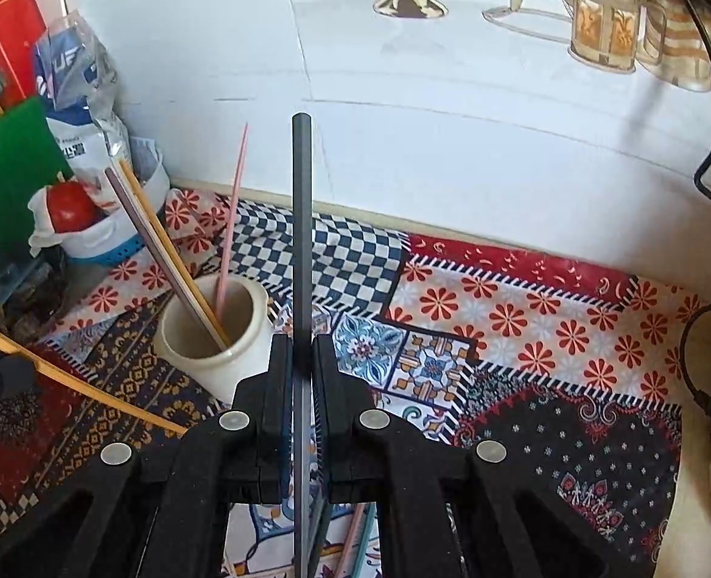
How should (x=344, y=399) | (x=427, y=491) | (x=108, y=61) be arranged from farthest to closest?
(x=108, y=61) > (x=344, y=399) > (x=427, y=491)

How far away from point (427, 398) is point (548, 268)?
6.78 inches

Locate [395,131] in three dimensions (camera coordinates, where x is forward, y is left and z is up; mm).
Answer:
(313, -39, 138)

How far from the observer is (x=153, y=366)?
35.7cm

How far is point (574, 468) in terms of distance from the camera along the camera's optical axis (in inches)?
10.32

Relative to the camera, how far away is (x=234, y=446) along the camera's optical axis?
0.073 metres

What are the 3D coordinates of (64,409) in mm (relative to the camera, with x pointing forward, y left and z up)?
(323, 326, -152)

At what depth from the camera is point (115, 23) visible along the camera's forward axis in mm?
293

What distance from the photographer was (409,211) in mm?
383

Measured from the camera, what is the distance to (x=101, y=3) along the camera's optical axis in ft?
0.888

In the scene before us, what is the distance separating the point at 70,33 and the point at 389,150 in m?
0.378

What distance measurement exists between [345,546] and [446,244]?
0.290 metres

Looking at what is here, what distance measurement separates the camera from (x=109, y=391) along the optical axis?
1.111 ft

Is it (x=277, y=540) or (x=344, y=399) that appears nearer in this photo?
(x=344, y=399)

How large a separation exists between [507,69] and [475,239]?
6.72 inches

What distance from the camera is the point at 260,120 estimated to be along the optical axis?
359 millimetres

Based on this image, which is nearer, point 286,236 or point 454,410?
point 454,410

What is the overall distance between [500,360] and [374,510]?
0.569 ft

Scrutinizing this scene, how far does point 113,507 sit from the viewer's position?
4.9 centimetres

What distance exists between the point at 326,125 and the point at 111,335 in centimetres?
34.9

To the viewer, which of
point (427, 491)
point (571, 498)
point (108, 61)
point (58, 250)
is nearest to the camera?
point (427, 491)

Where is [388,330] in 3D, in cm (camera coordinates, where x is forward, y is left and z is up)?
(36.7, -3.3, -4.0)

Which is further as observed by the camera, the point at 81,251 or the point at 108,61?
the point at 81,251
